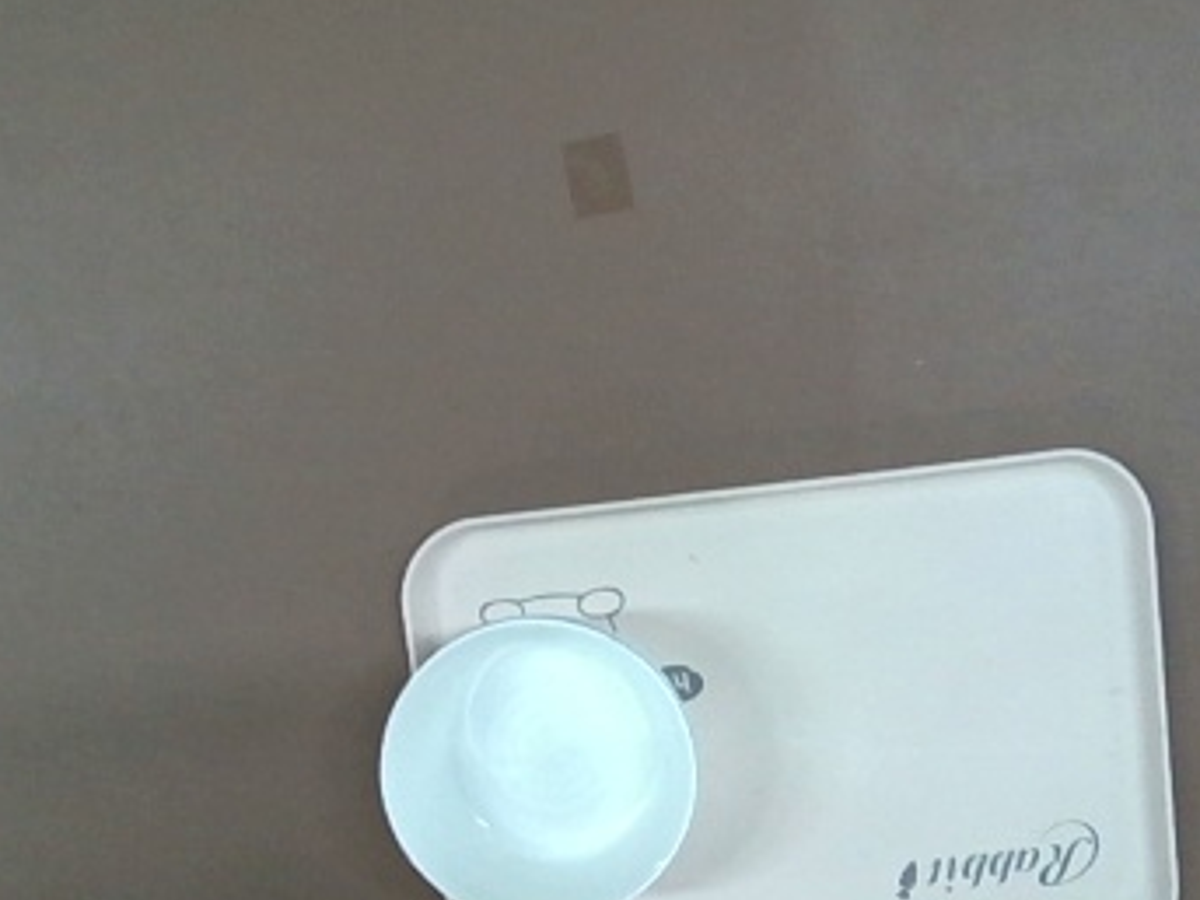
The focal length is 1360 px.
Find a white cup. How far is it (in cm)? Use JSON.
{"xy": [537, 761], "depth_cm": 55.4}
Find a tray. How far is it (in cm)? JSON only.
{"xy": [911, 656], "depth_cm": 56.2}
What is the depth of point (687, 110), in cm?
53.3
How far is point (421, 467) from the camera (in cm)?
55.3
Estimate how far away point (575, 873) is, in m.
0.55
